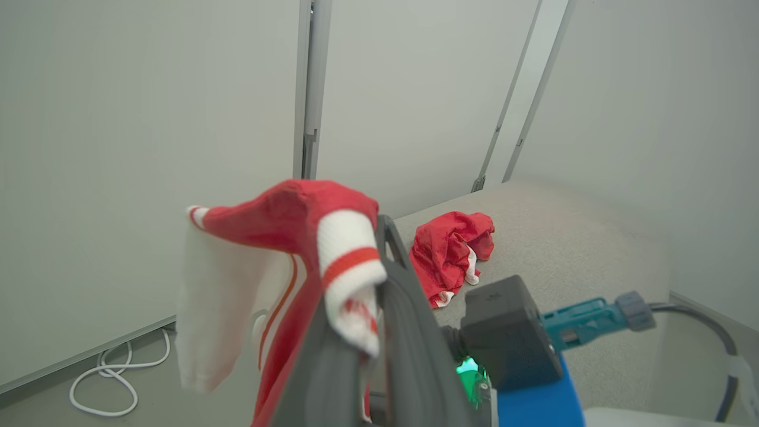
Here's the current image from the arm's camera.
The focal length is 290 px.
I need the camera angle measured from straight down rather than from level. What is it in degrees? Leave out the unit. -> 60
